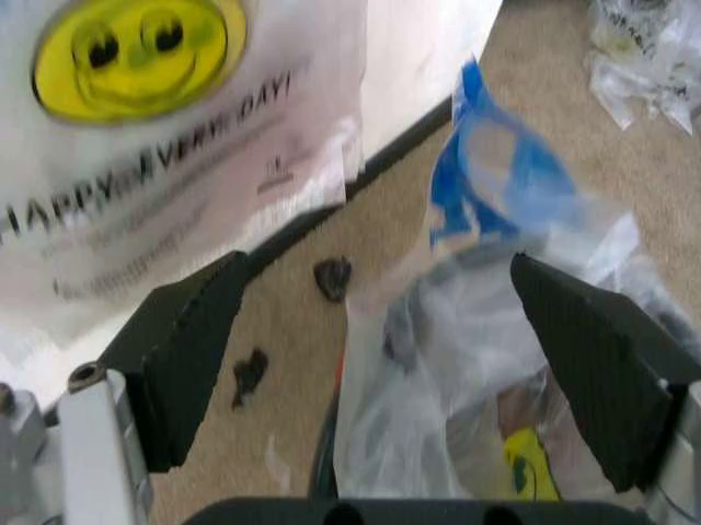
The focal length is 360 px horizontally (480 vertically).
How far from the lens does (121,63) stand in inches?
8.10

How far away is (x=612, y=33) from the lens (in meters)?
0.781

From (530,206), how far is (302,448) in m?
0.392

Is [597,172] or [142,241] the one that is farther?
[597,172]

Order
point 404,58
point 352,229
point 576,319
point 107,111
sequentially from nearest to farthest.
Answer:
point 576,319 < point 107,111 < point 404,58 < point 352,229

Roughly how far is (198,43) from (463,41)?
0.462 m

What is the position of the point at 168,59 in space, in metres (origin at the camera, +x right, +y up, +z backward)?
(-0.113, 0.096, -0.221)

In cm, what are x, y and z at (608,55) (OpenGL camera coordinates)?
(57.1, 34.6, -78.2)

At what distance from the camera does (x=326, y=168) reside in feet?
1.234

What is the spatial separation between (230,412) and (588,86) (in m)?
0.866

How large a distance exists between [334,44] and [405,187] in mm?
347

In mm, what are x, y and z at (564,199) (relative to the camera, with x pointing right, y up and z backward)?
(124, 28, -205)

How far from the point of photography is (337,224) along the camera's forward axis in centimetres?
60.4

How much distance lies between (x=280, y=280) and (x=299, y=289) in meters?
0.031

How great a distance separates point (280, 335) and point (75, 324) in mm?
273

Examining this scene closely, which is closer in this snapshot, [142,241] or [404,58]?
[142,241]

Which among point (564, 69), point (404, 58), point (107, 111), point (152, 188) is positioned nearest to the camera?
point (107, 111)

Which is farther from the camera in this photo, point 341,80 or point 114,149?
point 341,80

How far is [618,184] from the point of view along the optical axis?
691 mm

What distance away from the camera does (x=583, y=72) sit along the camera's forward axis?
789 mm

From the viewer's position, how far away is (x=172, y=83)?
232mm

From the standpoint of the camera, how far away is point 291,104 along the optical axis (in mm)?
319

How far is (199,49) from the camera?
0.760 feet
